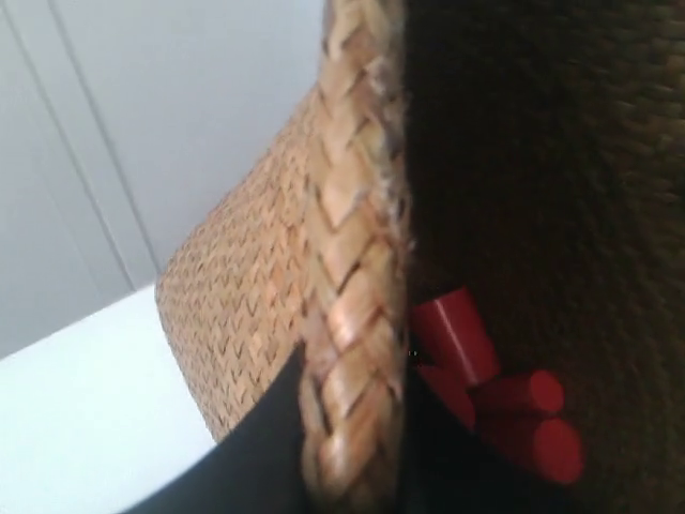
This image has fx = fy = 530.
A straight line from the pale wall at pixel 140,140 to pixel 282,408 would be 590 millimeters long.
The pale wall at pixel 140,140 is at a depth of 615 millimeters.
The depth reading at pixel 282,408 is 85 millimeters.
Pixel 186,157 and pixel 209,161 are 30 millimeters apart.
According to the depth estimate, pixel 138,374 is 573 millimeters from the camera.
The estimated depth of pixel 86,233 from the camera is 637 millimeters.
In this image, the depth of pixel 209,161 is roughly 673 millimeters.
